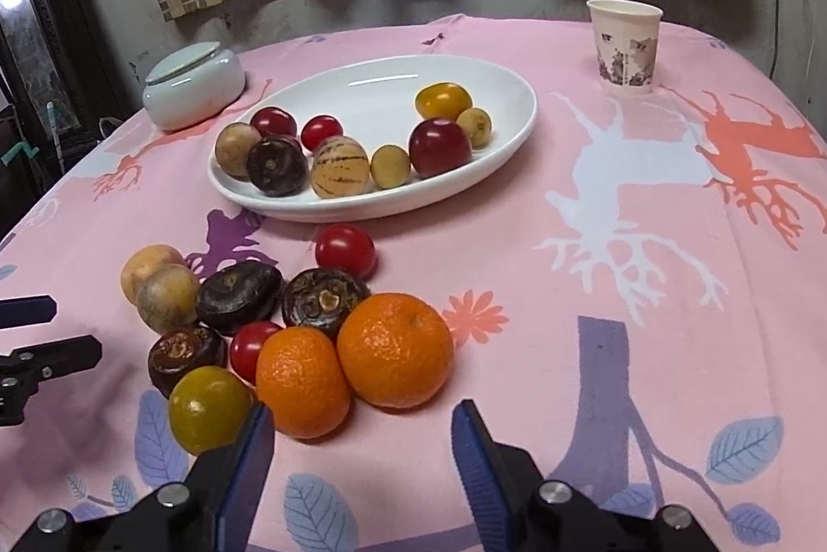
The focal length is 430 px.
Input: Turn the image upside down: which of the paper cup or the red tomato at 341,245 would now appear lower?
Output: the paper cup
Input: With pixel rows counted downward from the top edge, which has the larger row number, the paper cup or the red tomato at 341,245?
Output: the red tomato
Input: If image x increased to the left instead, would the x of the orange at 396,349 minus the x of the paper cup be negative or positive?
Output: positive
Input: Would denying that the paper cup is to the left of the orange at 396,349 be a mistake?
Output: no
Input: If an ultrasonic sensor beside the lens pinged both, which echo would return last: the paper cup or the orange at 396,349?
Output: the paper cup
